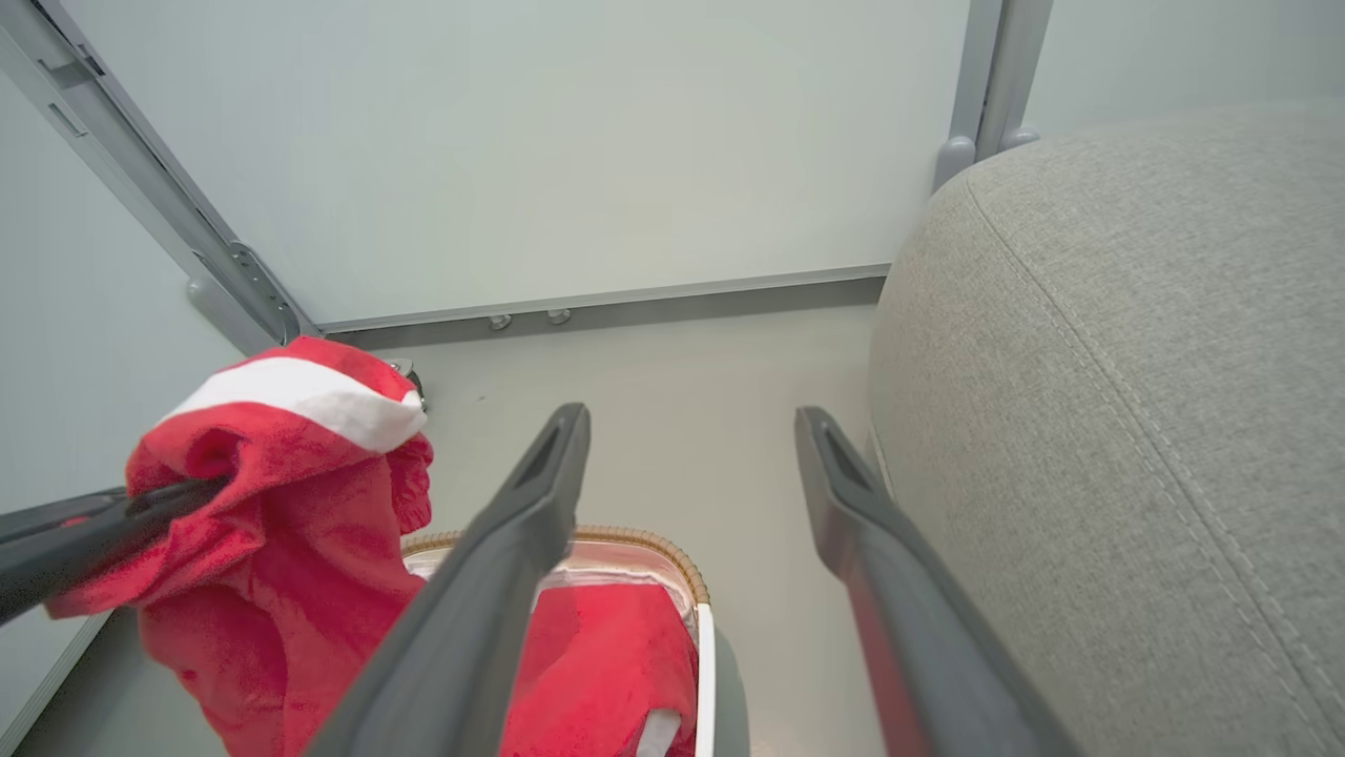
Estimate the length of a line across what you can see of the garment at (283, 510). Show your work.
True span ≈ 13.8 cm
Opposite edges: (171, 668), (387, 365)
Span in the image = √((387 - 171)² + (668 - 365)²) = 372 px
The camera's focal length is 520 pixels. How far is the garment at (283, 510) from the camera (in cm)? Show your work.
Distance from the camera = focal length · true span / span in the image = 520 · 13.8 / 372 = 19.3 cm
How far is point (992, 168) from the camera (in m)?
0.33
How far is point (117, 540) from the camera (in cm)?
16.8
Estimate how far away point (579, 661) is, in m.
0.32
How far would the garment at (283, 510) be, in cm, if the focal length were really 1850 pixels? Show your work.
Distance from the camera = focal length · true span / span in the image = 1850 · 13.8 / 372 = 68.6 cm
